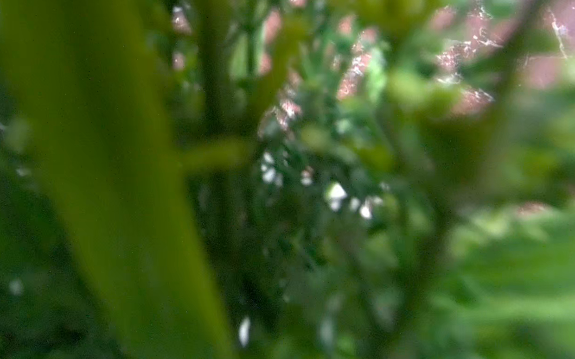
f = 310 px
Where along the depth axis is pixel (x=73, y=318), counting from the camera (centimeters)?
~7.8 cm
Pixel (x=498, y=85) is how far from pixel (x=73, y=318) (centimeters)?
~12.5 cm
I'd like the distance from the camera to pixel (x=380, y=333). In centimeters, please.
~9.4 cm
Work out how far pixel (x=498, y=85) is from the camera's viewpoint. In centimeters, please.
~8.9 cm
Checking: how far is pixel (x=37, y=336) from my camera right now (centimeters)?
~7.5 cm
